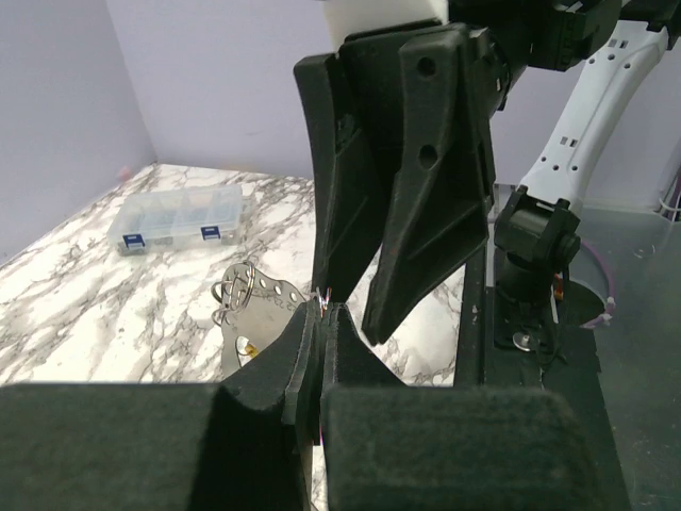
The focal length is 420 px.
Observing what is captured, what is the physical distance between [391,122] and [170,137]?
86.9 centimetres

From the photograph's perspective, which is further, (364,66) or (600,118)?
(600,118)

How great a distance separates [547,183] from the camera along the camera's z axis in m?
0.452

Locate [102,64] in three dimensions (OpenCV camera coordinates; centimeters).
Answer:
(-46.6, -37.8, 79.5)

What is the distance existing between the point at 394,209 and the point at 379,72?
0.205 feet

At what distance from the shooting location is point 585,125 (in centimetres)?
42.9

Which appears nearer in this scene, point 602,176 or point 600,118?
point 600,118

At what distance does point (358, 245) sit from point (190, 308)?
41.4 centimetres

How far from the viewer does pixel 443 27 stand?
15.9 cm

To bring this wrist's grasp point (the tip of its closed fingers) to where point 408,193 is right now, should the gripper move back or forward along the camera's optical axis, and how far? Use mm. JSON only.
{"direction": "forward", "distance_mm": 22}

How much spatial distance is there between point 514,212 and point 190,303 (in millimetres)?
430

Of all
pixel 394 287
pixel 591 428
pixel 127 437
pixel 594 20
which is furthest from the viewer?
pixel 591 428

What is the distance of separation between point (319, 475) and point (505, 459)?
3.8cm

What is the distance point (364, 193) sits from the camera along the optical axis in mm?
213

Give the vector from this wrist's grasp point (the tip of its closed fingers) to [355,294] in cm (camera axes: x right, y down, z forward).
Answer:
(2.3, 2.7, 42.4)

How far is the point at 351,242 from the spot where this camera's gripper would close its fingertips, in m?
0.069

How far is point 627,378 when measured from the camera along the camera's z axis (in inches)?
17.76

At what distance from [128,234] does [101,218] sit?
0.560ft

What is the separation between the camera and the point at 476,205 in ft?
0.634

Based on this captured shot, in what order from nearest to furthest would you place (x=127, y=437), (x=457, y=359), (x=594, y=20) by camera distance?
(x=127, y=437) < (x=594, y=20) < (x=457, y=359)

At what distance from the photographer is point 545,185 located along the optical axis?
453mm

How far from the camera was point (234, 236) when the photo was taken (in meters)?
0.687

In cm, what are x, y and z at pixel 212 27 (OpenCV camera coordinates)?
(-24.3, -43.1, 76.2)

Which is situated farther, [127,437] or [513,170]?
[513,170]

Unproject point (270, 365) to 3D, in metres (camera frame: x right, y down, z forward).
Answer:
(-0.016, 0.022, 0.089)

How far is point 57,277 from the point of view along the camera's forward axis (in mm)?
626

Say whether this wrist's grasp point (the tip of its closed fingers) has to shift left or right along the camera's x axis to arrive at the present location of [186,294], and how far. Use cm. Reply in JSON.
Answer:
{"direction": "left", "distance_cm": 21.4}
